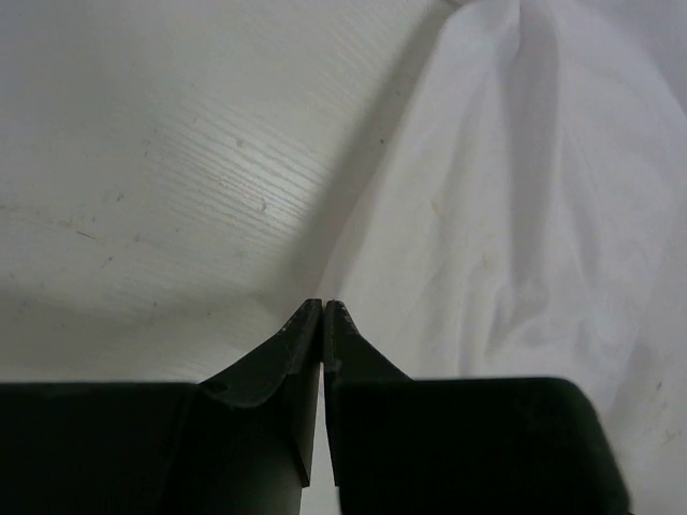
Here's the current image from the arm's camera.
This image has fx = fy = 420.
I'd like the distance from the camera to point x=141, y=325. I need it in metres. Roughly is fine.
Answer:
0.15 metres.
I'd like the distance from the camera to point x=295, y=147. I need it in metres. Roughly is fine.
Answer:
0.17 metres.
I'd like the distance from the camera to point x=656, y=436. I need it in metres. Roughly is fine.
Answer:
0.41 metres.
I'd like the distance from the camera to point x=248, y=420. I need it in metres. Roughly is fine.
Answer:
0.05 metres.
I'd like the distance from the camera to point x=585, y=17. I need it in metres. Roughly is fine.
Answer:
0.26 metres.
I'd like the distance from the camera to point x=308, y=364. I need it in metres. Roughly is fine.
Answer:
0.10 metres.
